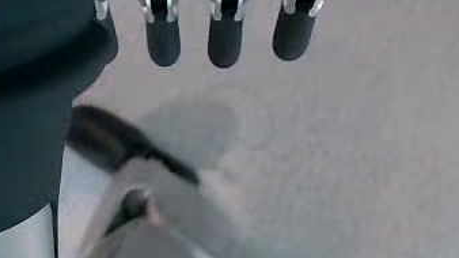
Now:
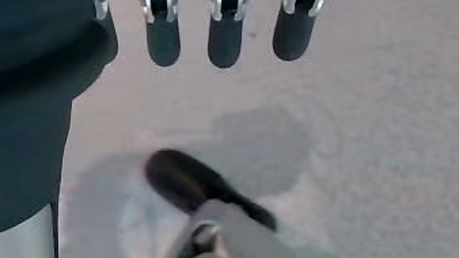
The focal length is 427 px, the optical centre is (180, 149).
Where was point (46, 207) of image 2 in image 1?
on the gripper
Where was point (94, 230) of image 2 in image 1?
hidden
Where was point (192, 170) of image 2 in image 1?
[113, 126]
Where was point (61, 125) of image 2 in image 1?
on the gripper
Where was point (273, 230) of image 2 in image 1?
[196, 184]
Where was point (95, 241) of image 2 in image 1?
hidden
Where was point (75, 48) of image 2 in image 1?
on the gripper
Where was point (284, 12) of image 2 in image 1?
on the gripper
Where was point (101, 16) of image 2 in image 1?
on the gripper
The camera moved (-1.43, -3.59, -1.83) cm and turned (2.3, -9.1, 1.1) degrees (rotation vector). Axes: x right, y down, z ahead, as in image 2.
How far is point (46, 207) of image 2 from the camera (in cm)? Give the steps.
Same point in image 1: it moves with the camera, so can't triangulate
Estimated depth ~ 10.0 cm
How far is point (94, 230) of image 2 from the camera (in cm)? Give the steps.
Same point in image 1: hidden, so can't triangulate
Estimated depth ~ 62.9 cm
